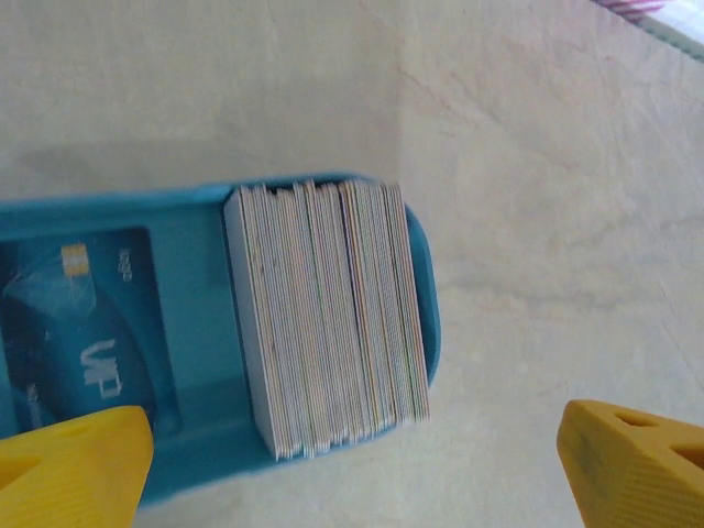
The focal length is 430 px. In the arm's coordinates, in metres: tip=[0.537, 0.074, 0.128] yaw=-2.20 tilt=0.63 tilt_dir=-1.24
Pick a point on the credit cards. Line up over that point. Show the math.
Credit cards: pixel (331, 319)
Spot straight below the gripper: (296, 385)
Error right in the image ≈ 0.011 m
Error up in the image ≈ 0.020 m
Image right, in the arm's axes = (cos(yaw), sin(yaw)) = (cos(-2.20), sin(-2.20)) = (-0.589, -0.808)
Image up, in the arm's axes = (-sin(yaw), cos(yaw)) = (0.808, -0.589)
Move = error right × image right + error up × image up = 0.011 × (-0.589, -0.808) + 0.020 × (0.808, -0.589) = (0.010, -0.021) m
Goal = tip + move = (0.537, 0.074) + (0.010, -0.021) = (0.547, 0.053) m
Length of the move = √(0.010² + (-0.021)²) = 0.023 m
Lined up to begin with (within 0.02 m)? 0.023 ≥ 0.02, so no
